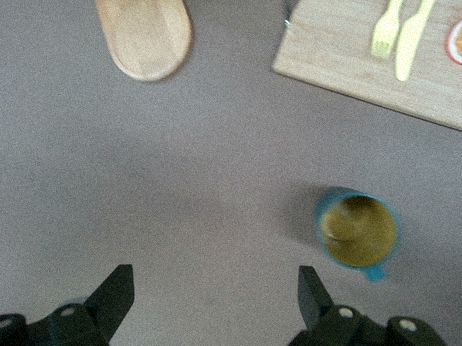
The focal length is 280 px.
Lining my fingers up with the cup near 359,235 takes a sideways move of 17.6 cm right.
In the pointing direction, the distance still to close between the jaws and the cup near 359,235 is 20.2 cm.
